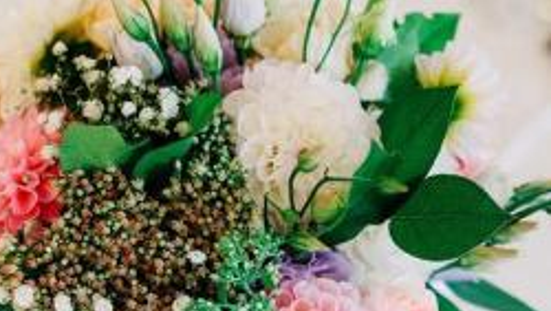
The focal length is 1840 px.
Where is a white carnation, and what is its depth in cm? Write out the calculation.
Pixel: (298, 131)
Opposite edges: (241, 89), (353, 173)
Span in pixels = sqrt((353 - 241)^2 + (173 - 89)^2) = 140 px
True span ≈ 5.9 cm
Distance = focal length * true span / span in pixels = 1840 * 5.9 / 140 = 77.5 cm
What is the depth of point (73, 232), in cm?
78.1
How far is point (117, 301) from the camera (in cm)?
78.8
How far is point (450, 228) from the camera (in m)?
0.786
